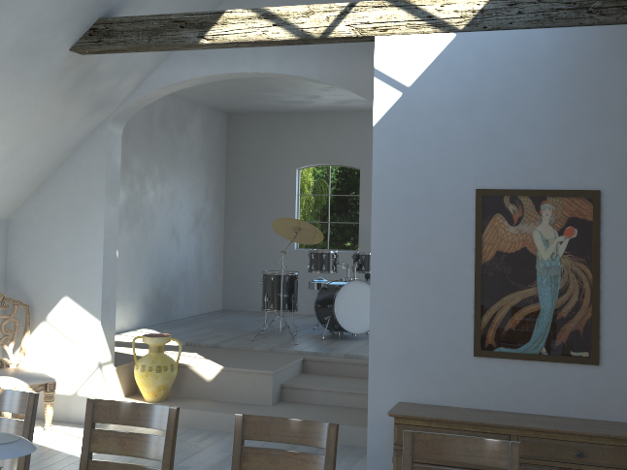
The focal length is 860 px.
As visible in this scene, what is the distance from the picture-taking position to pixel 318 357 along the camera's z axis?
8.87 metres

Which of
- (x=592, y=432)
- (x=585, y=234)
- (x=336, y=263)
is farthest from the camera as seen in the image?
(x=336, y=263)

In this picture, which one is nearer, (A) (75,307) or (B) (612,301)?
(B) (612,301)

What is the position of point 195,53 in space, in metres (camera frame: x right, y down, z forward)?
(-1.03, -1.58, 7.39)

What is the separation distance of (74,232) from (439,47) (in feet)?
12.8

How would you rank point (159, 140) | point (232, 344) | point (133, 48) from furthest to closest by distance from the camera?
point (159, 140)
point (232, 344)
point (133, 48)

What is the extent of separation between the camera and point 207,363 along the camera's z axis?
826 cm

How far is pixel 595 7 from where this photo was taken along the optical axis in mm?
5242

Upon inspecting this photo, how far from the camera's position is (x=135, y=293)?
10.4 metres

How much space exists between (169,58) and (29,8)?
1961 millimetres

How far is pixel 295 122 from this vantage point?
494 inches

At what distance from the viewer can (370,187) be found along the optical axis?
12.2 meters

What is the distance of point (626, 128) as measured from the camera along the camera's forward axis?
519cm

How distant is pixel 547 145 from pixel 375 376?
1.83 metres

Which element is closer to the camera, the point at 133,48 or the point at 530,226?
the point at 530,226

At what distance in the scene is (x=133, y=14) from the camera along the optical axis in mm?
6521

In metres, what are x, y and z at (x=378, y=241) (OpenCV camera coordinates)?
(0.42, 0.04, 5.64)

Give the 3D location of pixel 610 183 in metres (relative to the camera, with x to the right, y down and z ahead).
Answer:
(1.78, -0.31, 5.22)

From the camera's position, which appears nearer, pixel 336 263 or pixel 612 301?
pixel 612 301

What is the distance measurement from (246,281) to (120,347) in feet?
12.6

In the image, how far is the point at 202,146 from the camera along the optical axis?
39.5 feet

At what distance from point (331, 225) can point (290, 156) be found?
117cm

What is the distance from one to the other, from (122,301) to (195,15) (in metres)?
4.88
